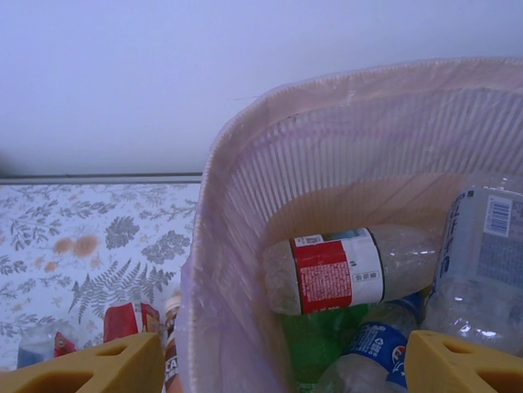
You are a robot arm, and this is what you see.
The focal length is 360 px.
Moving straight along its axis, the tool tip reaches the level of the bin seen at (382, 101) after 0.20 m.
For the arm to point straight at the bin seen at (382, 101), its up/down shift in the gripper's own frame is 0.03 m up.
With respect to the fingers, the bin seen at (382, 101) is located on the right.
